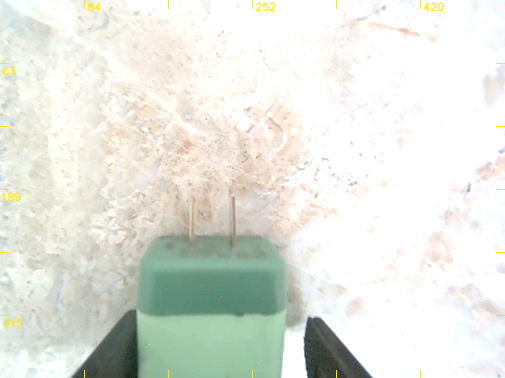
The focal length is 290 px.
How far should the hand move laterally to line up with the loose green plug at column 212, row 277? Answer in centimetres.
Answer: For the loose green plug at column 212, row 277: 0.4 cm to the left.
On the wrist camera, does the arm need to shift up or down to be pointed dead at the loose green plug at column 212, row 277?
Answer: Up in the wrist-cam view.
